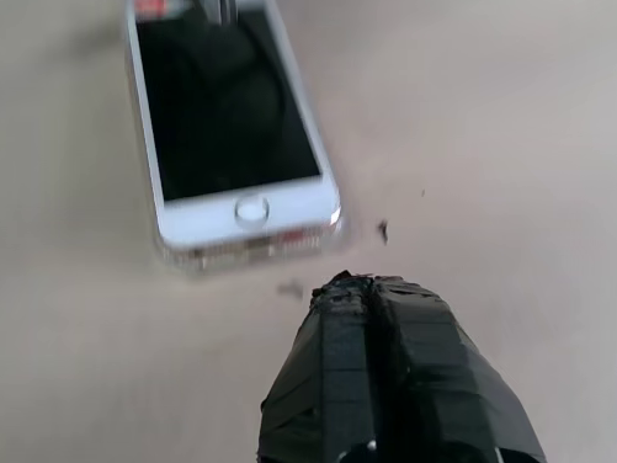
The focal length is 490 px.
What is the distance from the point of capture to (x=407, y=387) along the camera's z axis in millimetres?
61

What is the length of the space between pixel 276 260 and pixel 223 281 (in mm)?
19

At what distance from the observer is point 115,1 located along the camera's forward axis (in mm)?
211

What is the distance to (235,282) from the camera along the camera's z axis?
161 millimetres

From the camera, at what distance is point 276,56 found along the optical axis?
7.60 inches

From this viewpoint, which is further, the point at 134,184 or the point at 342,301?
the point at 134,184

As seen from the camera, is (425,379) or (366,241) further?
(366,241)

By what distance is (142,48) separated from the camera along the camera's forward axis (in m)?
0.188

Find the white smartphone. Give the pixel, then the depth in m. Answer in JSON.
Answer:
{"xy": [228, 122], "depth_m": 0.177}

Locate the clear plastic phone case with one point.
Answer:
[251, 254]

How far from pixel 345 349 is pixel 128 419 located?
92mm

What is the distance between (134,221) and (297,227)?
5.6cm

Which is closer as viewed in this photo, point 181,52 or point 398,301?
point 398,301

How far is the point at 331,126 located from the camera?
0.626ft

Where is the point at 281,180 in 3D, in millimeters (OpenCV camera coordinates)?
(-9, -17, 168)

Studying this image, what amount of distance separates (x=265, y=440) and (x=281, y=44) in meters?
0.168

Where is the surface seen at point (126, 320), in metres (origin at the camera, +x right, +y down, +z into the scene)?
(-0.057, 0.028, 0.151)

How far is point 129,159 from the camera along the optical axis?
17.8cm

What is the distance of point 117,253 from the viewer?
0.162 meters
